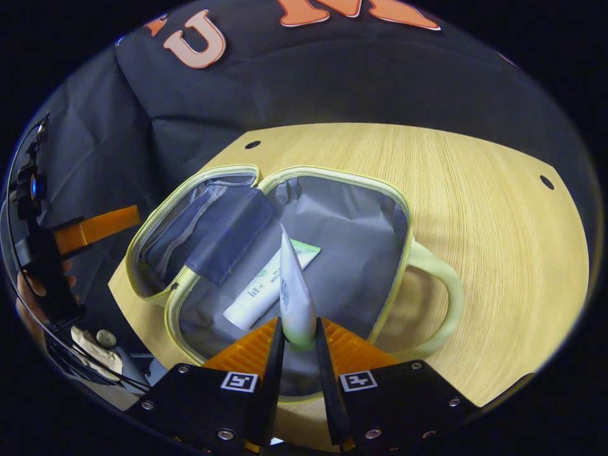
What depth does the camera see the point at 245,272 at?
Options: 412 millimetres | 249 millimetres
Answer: 249 millimetres
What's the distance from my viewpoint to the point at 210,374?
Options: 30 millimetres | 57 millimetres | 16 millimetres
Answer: 57 millimetres
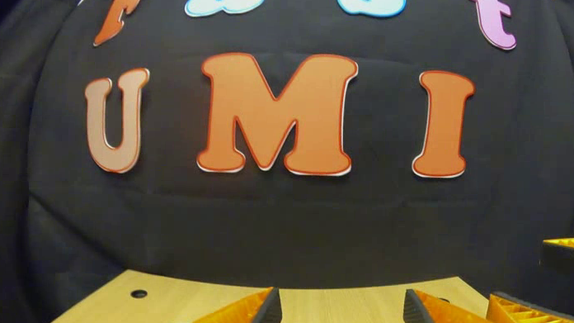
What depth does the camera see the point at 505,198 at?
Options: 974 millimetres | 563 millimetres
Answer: 563 millimetres
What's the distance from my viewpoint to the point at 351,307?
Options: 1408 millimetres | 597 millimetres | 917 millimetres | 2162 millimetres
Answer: 597 millimetres
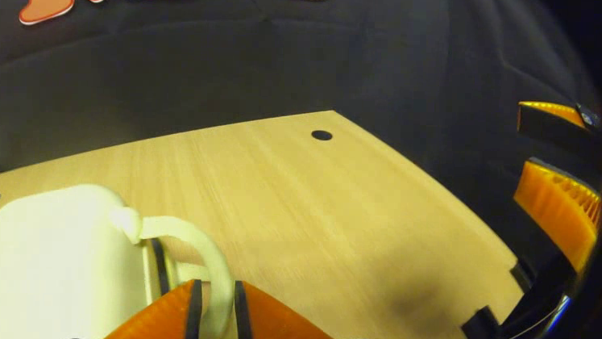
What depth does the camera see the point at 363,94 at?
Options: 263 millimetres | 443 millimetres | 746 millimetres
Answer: 746 millimetres
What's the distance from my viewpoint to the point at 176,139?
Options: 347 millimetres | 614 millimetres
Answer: 614 millimetres
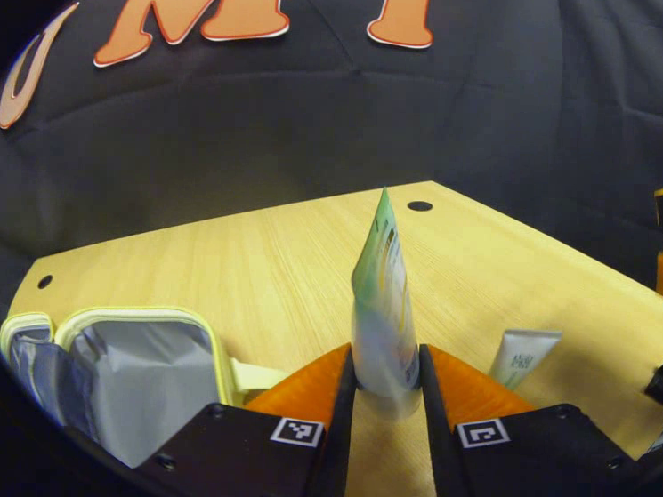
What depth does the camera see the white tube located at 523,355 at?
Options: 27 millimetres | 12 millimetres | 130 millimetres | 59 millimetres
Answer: 130 millimetres
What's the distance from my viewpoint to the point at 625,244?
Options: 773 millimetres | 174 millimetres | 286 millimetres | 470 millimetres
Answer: 470 millimetres
